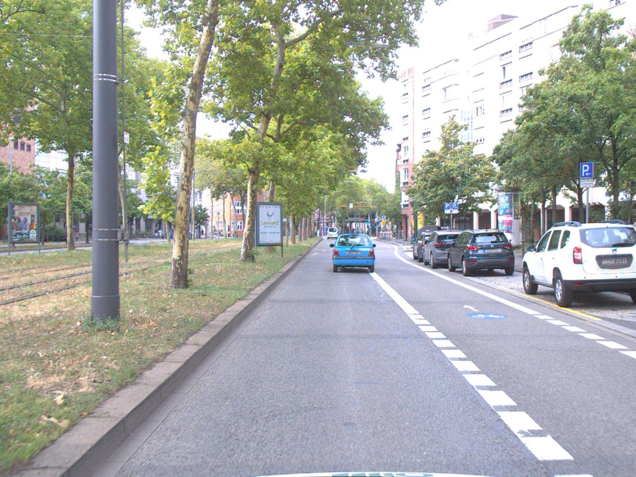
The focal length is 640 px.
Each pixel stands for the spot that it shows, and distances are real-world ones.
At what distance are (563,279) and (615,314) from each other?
1.46m

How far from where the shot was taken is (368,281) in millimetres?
19653

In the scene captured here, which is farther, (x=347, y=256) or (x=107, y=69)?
(x=347, y=256)

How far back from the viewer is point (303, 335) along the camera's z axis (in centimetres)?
934

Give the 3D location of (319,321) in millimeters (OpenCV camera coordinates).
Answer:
(23, 1327, 10821)

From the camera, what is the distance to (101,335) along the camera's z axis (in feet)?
25.6

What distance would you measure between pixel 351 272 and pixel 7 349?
17.4 metres

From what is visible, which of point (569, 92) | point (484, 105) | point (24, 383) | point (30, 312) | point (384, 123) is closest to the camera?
point (24, 383)

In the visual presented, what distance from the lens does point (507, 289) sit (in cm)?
1679

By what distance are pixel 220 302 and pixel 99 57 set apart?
179 inches

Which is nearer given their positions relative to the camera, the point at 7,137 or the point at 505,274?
the point at 505,274

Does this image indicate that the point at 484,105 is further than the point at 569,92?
Yes

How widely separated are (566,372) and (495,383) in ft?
3.46

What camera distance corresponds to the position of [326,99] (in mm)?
33036

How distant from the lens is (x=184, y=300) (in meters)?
11.9

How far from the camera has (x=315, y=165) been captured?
44087 mm

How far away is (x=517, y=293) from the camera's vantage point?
15588 mm

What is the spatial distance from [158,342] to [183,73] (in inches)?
298

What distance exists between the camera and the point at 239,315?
414 inches

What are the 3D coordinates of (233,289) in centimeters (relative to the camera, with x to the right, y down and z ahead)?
(-181, 103, 1385)

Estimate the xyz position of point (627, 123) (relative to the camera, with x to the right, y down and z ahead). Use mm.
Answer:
(8104, -2884, 16426)

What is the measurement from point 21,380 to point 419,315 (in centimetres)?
738

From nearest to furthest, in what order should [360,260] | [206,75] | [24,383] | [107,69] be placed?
[24,383]
[107,69]
[206,75]
[360,260]
